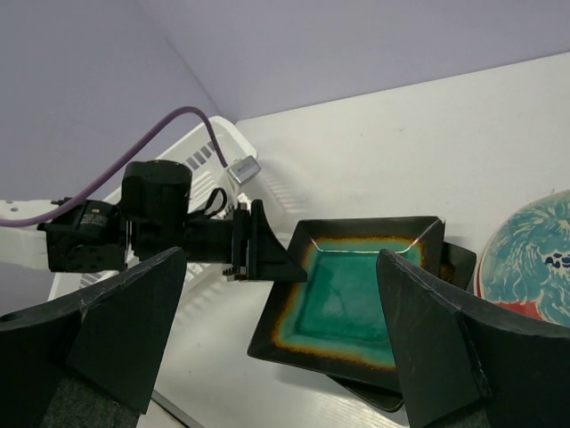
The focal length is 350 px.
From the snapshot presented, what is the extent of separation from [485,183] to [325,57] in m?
0.467

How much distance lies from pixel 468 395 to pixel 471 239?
390 millimetres

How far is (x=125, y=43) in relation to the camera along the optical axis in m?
0.863

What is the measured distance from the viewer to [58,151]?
76.6 cm

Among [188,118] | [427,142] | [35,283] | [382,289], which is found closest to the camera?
[382,289]

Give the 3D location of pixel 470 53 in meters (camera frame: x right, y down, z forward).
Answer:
(0.319, -0.283, 0.621)

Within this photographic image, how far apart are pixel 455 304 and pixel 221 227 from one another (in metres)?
0.345

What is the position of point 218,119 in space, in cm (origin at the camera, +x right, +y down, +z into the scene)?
(-14.6, -18.0, 68.8)

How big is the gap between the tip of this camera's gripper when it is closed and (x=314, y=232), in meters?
0.359

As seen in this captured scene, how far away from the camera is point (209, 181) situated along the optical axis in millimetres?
793

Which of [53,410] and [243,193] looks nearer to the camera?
[53,410]

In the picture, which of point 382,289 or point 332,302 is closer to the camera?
point 382,289

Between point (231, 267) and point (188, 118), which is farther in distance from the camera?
point (188, 118)

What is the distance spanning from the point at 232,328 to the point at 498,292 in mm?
357

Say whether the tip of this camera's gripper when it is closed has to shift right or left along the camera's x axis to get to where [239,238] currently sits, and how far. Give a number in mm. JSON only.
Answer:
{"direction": "left", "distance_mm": 56}

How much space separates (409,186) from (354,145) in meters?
0.178

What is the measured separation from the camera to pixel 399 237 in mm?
435

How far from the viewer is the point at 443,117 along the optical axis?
589mm

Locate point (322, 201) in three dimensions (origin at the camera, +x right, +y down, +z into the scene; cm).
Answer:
(5.2, -1.6, 60.7)

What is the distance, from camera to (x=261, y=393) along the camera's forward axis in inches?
16.75

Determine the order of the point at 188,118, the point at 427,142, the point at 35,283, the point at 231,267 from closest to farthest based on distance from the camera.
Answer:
the point at 231,267 → the point at 427,142 → the point at 35,283 → the point at 188,118

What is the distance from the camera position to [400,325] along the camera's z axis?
114mm

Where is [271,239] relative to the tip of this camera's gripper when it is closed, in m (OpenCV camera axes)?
(-0.020, 0.015, 0.274)

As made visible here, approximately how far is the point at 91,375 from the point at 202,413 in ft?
1.426

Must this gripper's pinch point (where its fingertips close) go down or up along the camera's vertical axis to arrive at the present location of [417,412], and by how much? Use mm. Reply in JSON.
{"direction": "down", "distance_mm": 39}

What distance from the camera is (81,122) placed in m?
0.798

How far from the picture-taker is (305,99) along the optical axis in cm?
89.2
